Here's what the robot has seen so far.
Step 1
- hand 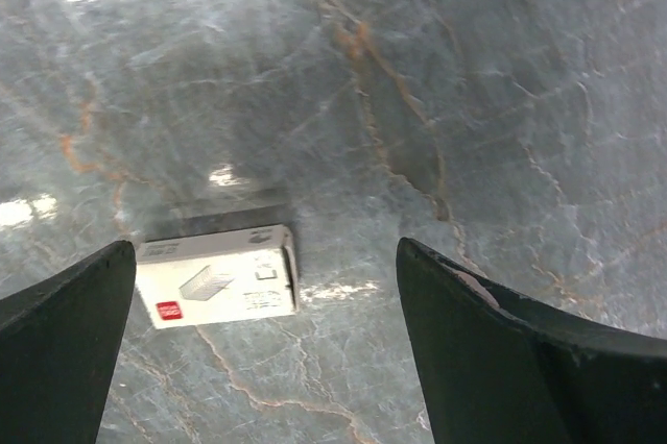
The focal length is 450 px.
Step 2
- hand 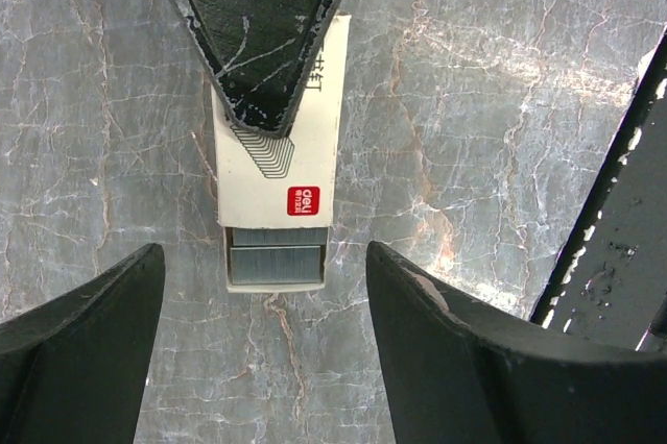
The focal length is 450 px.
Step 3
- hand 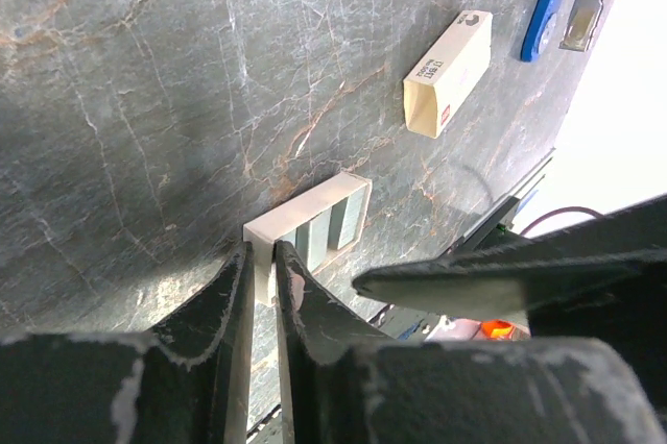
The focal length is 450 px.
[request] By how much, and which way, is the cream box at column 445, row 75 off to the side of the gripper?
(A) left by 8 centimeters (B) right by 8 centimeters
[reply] (B)
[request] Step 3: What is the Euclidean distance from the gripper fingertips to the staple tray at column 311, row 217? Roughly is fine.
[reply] 2 centimeters
